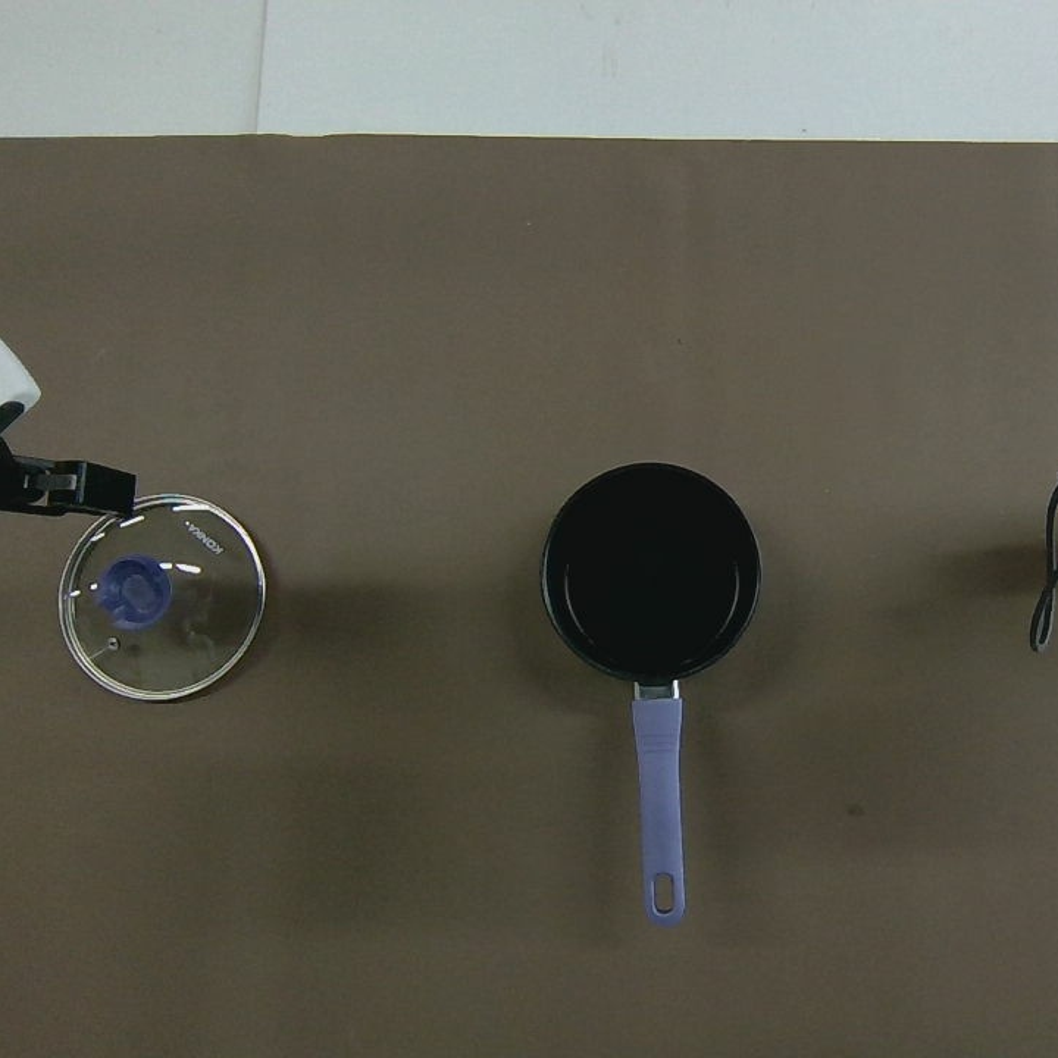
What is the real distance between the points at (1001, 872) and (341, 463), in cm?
66.6
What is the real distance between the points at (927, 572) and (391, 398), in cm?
49.7
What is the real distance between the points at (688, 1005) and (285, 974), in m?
0.33
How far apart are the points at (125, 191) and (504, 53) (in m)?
0.37
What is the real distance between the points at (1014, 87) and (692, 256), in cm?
34.5
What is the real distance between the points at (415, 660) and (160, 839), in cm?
24.7
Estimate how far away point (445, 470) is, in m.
0.89
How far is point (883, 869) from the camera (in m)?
0.85
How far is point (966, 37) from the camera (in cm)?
96.1
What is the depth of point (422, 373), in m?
0.90
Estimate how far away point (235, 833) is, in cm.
83.0
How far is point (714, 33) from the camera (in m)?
0.96
